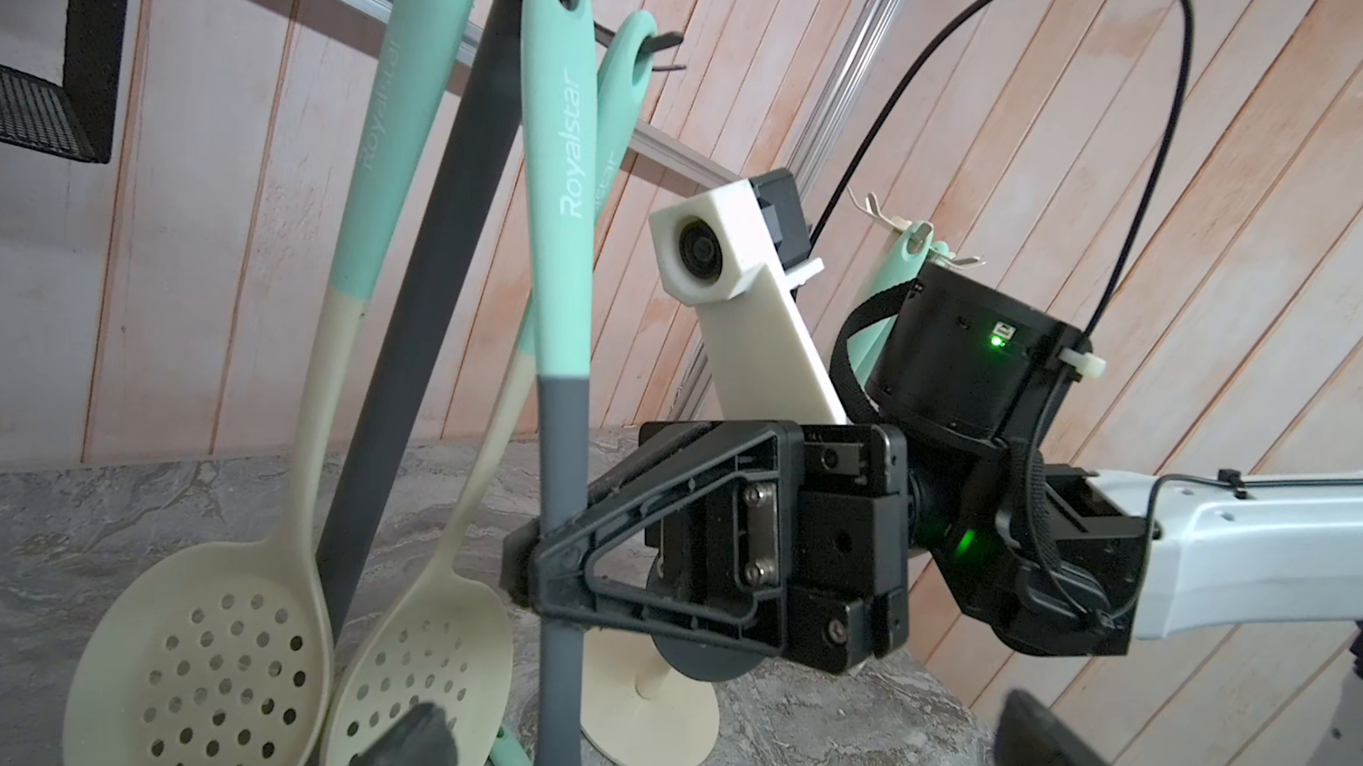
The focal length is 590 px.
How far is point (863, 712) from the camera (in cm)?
60.2
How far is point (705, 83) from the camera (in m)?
0.701
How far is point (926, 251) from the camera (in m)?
0.346
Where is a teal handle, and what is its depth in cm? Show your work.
Position in the image: (557, 51)
Opposite edges: (525, 160), (596, 157)
Size in pixels = sqrt((596 - 525)**2 + (160 - 157)**2) = 71 px
Physical size ~ 1.7 cm
Distance = focal length * physical size / size in pixels = 590 * 1.7 / 71 = 14.1 cm
